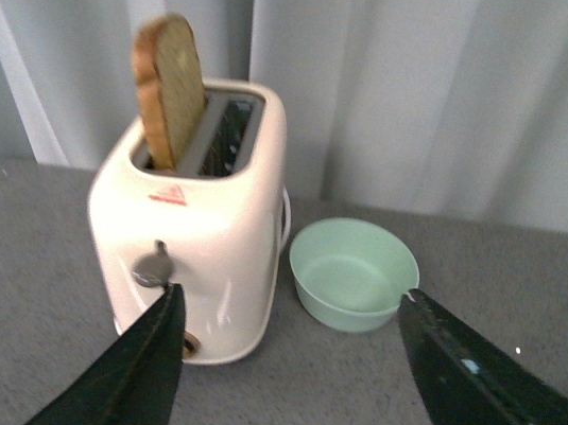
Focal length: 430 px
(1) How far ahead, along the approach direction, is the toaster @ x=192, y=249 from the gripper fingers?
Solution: around 137 mm
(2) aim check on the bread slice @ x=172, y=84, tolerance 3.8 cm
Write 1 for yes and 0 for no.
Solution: 0
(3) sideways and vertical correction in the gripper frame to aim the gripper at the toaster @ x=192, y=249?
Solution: left 45 mm, down 80 mm
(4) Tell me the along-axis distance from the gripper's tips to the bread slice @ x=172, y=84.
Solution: around 240 mm
